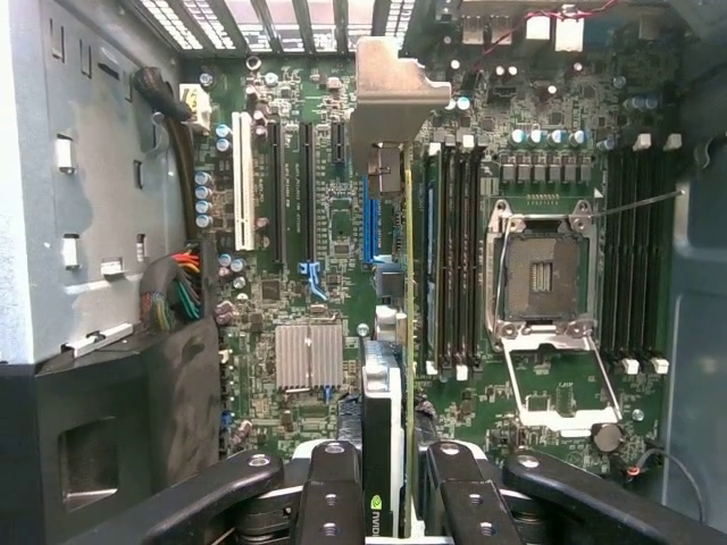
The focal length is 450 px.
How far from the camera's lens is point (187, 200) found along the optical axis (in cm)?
28.9

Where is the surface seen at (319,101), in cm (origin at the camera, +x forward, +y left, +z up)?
(29.0, 2.8, 11.5)

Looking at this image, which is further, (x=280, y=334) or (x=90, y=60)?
(x=280, y=334)

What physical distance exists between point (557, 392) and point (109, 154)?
0.31 m

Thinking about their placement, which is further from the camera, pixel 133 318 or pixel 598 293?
pixel 598 293

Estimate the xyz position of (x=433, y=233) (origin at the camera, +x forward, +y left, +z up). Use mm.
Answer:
(278, -44, 28)

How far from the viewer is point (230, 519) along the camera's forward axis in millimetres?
90

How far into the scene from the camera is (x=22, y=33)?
152 millimetres

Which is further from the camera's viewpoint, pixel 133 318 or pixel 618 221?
pixel 618 221

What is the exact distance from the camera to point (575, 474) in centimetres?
9.5

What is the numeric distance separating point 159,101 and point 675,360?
1.178ft

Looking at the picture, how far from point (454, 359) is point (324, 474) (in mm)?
216

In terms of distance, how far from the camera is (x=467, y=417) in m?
0.31

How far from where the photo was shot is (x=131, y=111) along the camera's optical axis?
227 mm

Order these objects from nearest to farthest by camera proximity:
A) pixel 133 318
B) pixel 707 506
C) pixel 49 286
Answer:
pixel 49 286, pixel 133 318, pixel 707 506

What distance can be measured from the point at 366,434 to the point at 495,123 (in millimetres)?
241

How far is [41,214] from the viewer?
0.527 feet

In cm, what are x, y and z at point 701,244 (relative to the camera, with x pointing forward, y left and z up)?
(28.4, -21.7, 2.1)

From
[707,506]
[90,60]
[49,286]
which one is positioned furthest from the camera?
[707,506]

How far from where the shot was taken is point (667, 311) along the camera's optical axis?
307mm

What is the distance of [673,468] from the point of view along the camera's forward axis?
1.001 feet

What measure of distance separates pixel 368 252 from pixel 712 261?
214 mm

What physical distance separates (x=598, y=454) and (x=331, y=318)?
0.705ft
